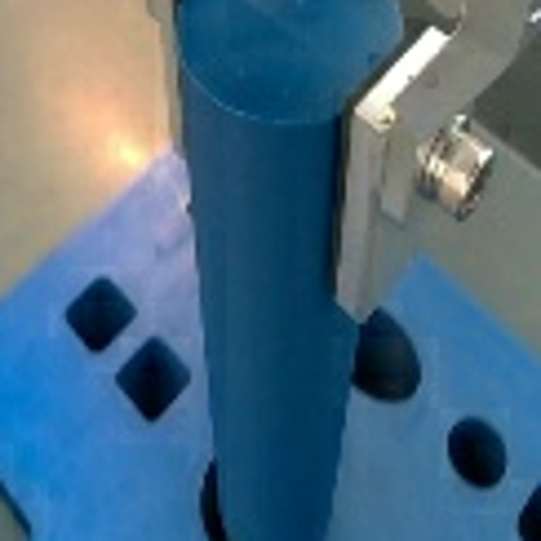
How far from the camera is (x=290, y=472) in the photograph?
174mm

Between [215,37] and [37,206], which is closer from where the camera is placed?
[215,37]

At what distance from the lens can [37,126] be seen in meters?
0.403

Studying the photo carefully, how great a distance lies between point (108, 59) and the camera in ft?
1.417

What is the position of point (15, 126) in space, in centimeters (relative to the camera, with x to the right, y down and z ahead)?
(-14.8, -6.2, 40.2)

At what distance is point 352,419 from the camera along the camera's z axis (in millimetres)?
262

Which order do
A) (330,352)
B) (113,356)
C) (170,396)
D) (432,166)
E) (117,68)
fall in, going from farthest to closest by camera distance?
(117,68) → (170,396) → (113,356) → (330,352) → (432,166)

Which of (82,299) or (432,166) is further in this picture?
(82,299)

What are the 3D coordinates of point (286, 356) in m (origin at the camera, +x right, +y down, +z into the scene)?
(0.003, 0.014, 0.146)

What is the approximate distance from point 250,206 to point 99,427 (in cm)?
15.5

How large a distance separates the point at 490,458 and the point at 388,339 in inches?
2.15

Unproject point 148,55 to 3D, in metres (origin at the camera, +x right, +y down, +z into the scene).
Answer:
(-0.076, -0.100, 0.436)

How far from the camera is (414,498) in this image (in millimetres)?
248

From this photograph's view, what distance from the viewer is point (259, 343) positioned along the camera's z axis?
144 millimetres

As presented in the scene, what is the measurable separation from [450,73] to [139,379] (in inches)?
7.70

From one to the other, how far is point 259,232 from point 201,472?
0.459ft

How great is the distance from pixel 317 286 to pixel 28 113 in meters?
0.320

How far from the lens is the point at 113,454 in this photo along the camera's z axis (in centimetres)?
25.0

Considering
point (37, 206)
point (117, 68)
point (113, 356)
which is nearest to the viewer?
point (113, 356)

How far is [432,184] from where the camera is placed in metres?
0.110

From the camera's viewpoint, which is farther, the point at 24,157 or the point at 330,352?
the point at 24,157

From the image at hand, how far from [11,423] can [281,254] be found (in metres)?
0.166

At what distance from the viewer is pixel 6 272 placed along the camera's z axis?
1.160 feet
